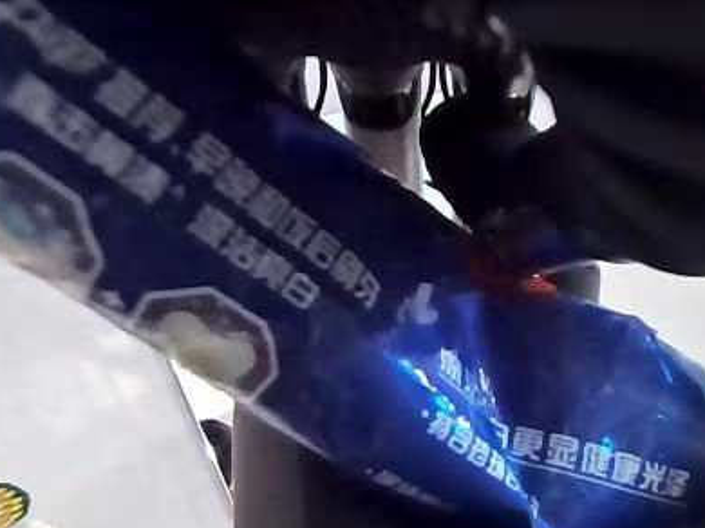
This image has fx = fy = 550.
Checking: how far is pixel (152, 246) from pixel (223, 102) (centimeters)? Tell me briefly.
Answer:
As the crow flies, pixel (152, 246) to pixel (223, 102) is 2.2 cm.
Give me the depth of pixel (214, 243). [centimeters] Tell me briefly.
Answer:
The depth of pixel (214, 243) is 8.4 cm.
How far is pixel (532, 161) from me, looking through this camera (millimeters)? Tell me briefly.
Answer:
The camera sees pixel (532, 161) at a depth of 95 mm.
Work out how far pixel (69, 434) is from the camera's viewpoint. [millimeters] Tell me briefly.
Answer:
Seen from the camera, pixel (69, 434) lies at a depth of 549 mm.
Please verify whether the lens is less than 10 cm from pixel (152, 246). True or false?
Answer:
True.
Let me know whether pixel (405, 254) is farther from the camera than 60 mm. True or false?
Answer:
True.
